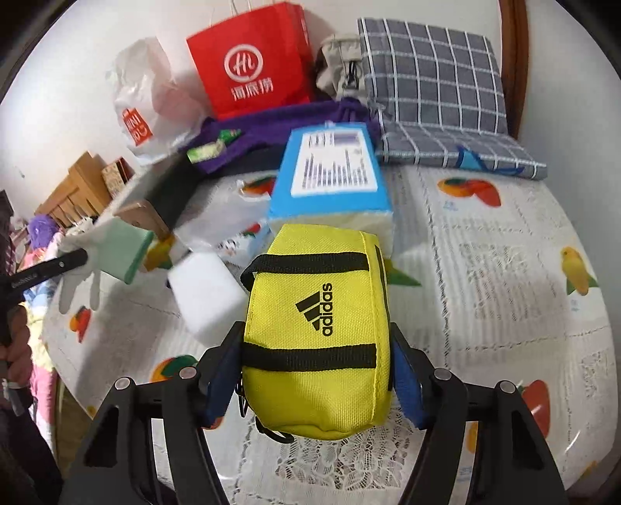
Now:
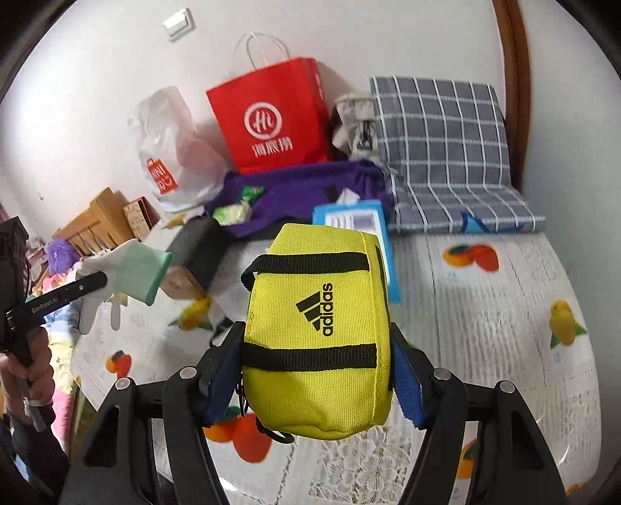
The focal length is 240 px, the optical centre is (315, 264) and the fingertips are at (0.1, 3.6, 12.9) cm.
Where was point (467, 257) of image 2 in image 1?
[465, 189]
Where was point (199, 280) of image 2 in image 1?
[164, 219]
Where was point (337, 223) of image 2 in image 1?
[315, 140]
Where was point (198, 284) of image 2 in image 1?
[163, 223]
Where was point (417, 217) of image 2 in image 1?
[407, 146]
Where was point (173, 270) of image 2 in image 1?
[136, 207]
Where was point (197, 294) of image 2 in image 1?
[161, 234]
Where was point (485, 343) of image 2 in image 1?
[495, 280]
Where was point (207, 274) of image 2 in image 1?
[173, 213]
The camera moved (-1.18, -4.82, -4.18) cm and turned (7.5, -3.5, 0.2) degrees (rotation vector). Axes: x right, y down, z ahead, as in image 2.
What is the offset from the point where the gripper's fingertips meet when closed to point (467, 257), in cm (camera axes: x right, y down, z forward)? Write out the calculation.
Same point in image 1: (465, 189)
Lens distortion: too large to triangulate
Estimated depth ≈ 26.9 cm
Right of the camera ≈ 19.9 cm
Down from the camera ≈ -0.9 cm
Offset = (right, down, depth) - fingertips = (19.9, -0.9, 26.9) - (0.1, 3.6, 12.9) = (19.8, -4.5, 14.0) cm
Is that point where the fingertips would close? no
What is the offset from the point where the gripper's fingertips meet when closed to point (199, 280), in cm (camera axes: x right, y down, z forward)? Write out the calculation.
Same point in image 1: (164, 219)
Lens distortion: too large to triangulate
Estimated depth ≈ 31.2 cm
Right of the camera ≈ -16.5 cm
Down from the camera ≈ 2.3 cm
Offset = (right, down, depth) - fingertips = (-16.5, 2.3, 31.2) - (0.1, 3.6, 12.9) = (-16.6, -1.3, 18.3) cm
Is that point where the fingertips would close? no
